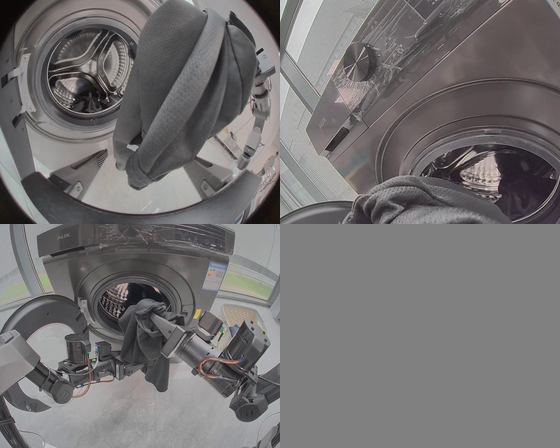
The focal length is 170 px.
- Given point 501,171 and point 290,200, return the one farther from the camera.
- point 290,200
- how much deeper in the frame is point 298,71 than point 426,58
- 111.5 cm
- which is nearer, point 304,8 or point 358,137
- point 358,137
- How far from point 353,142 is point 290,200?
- 367.4 cm
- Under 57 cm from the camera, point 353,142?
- yes
